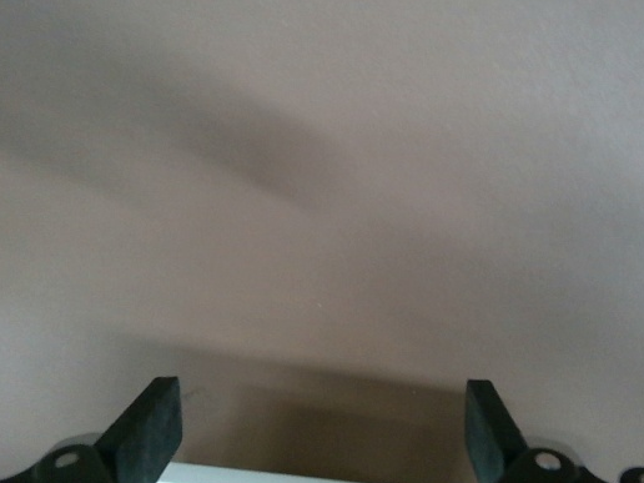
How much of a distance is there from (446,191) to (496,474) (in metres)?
0.180

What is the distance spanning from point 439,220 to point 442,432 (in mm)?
174

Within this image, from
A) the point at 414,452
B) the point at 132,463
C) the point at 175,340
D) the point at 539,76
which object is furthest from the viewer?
the point at 414,452

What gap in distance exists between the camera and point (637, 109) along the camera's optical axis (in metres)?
0.242

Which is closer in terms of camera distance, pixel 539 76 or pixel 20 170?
pixel 539 76

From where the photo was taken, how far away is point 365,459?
1.237 ft

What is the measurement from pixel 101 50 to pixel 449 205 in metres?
0.204

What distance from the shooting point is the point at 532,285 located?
29.6cm

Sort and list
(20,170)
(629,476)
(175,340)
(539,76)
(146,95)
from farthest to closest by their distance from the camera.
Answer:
(175,340) > (20,170) > (146,95) > (539,76) > (629,476)

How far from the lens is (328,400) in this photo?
35.1cm

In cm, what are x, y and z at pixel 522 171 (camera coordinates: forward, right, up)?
(26.3, 11.3, 3.9)

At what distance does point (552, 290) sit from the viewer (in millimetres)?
296

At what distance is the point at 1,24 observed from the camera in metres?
0.249

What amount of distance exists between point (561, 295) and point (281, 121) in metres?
0.203

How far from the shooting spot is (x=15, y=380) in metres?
0.362

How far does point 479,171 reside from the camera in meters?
0.265

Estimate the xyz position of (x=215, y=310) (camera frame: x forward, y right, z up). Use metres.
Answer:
(0.321, -0.069, -0.044)

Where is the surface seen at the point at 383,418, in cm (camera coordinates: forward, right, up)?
(35.6, 4.6, -13.0)

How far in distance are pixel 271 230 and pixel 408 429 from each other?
0.187m

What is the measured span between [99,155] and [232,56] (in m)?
0.097

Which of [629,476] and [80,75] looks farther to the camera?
[80,75]

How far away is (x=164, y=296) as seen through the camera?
319 millimetres
